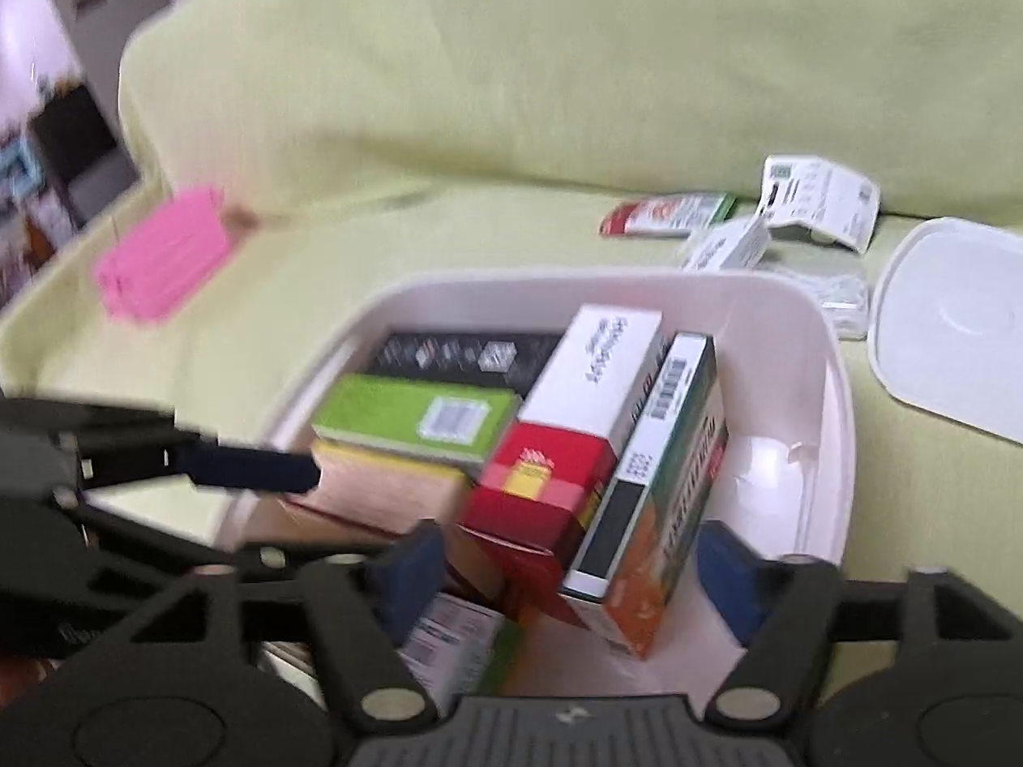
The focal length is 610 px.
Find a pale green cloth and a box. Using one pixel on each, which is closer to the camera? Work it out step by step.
Pale green cloth: pixel (1009, 42), depth ≈ 30.6 cm
Box: pixel (536, 496), depth ≈ 23.5 cm
Compare the depths: 23.5 < 30.6
Answer: box
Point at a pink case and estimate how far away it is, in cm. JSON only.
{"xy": [158, 266], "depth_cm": 77.3}
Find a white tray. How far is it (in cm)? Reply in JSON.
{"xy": [784, 489], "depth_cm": 31.2}
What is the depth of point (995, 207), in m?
0.411
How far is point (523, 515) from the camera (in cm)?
23.2
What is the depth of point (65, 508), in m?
0.114
